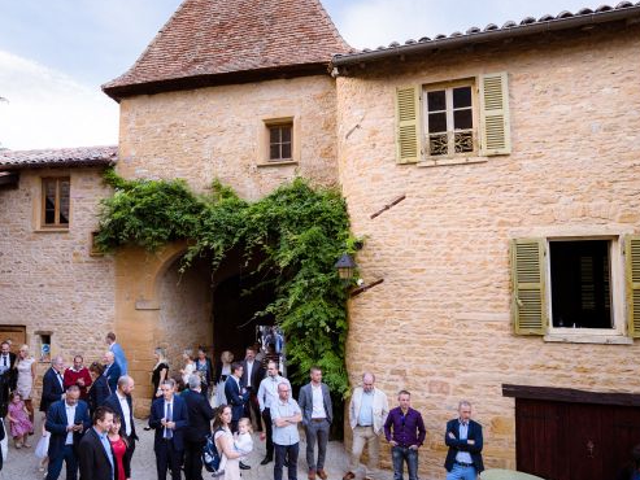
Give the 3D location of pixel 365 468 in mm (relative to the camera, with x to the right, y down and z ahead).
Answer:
(728, 3677, 7745)

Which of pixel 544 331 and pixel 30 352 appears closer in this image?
pixel 544 331

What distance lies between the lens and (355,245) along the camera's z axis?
864 cm

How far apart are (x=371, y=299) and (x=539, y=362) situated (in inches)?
112

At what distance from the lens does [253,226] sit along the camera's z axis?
32.8 ft

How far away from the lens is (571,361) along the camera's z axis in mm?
7338

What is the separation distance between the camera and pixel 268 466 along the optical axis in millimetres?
8247

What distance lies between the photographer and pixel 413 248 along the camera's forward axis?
8.25 m

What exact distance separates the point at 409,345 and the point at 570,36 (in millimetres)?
5590

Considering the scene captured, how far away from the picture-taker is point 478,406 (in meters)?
7.73

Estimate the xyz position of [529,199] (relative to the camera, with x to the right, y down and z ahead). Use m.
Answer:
(3.33, -0.66, 7.69)

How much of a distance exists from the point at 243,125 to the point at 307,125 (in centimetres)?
152

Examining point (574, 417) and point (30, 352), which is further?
point (30, 352)

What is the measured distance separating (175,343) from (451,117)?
330 inches

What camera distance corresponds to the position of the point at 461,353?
7855 millimetres

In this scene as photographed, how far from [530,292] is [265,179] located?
595 cm

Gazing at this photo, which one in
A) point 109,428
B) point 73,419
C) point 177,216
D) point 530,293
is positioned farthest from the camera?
point 177,216

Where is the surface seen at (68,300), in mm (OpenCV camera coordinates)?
(-6007, 1435, 11523)

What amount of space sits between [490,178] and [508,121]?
0.97 metres

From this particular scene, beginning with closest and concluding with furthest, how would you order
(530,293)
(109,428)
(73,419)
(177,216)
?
(109,428) < (73,419) < (530,293) < (177,216)

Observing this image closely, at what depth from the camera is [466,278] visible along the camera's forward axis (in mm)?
7925

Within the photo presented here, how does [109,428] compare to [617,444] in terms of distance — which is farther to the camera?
[617,444]

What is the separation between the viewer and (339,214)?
9.30 meters
